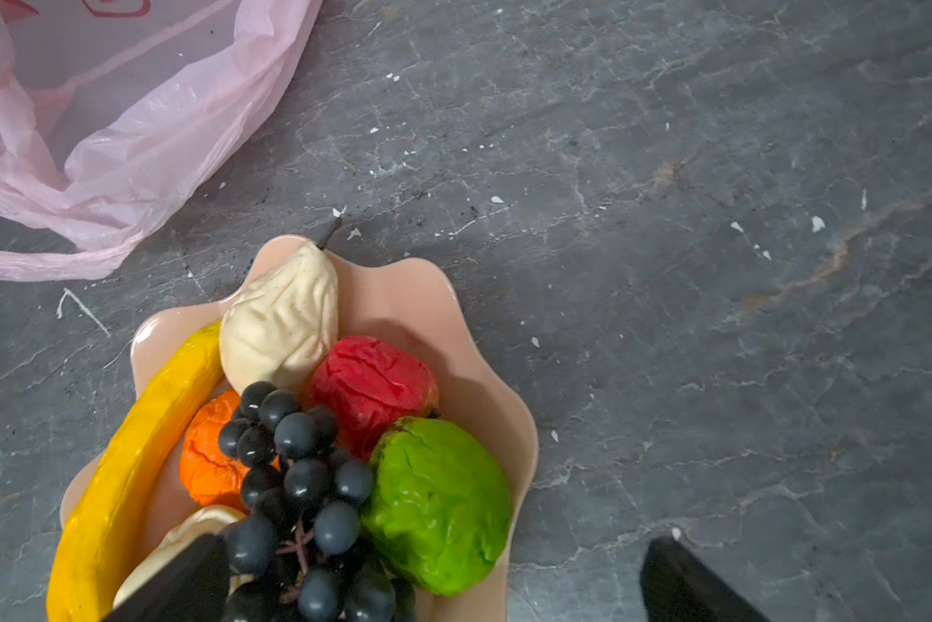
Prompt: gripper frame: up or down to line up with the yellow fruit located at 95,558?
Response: Down.

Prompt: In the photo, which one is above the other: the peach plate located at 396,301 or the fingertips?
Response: The peach plate located at 396,301.

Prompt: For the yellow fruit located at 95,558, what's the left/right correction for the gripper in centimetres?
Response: Left 16.3 cm.

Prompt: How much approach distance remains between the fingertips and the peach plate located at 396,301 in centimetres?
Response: 18.0 cm.

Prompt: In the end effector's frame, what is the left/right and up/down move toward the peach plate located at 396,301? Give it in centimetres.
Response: Left 2.2 cm; down 3.3 cm.

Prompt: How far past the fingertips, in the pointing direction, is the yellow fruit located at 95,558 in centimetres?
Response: 7.8 cm.

